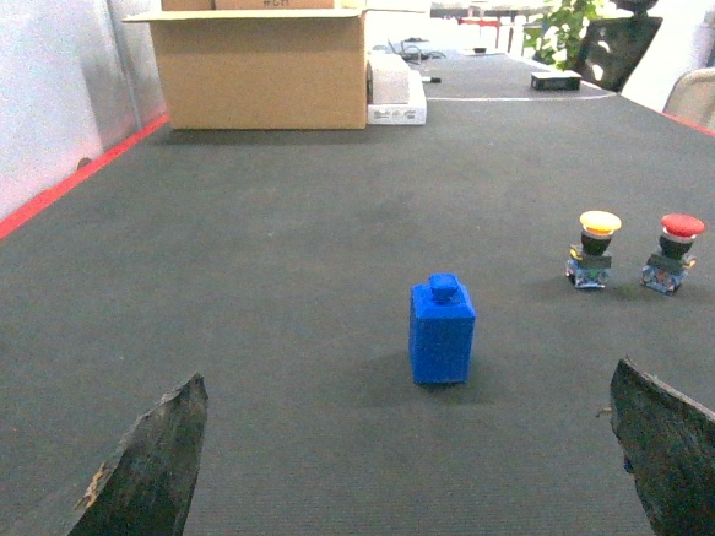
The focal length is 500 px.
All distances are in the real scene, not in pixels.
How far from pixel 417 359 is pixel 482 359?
73mm

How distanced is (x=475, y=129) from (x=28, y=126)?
87.2cm

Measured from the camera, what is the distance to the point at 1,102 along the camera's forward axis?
2.499ft

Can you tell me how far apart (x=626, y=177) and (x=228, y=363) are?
761mm

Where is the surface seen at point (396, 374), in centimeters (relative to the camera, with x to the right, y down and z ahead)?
(3.3, 9.2, 42.3)

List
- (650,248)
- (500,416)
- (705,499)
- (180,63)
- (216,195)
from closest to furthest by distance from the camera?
(705,499)
(500,416)
(650,248)
(216,195)
(180,63)

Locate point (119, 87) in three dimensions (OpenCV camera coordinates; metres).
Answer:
(-0.523, -0.397, 1.105)

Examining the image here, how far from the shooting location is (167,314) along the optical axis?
0.512 m

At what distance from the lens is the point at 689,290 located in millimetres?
528

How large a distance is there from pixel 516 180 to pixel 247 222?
1.507 feet

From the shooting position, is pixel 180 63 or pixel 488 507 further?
pixel 180 63

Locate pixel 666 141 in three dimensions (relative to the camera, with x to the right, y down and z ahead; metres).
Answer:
(0.651, -0.267, 1.045)

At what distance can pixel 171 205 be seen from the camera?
780mm

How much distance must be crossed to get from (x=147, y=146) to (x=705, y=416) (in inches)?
44.46

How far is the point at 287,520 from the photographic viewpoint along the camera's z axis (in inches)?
12.17

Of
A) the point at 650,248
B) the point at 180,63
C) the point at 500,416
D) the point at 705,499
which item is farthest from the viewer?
the point at 180,63

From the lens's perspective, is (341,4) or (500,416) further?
(341,4)

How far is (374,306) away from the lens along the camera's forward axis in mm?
516

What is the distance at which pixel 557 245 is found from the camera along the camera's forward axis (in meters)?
0.628

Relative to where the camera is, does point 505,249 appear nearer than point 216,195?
Yes

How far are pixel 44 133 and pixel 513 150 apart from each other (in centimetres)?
86.0

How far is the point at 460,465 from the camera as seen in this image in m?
0.342

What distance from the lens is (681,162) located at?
0.931 m
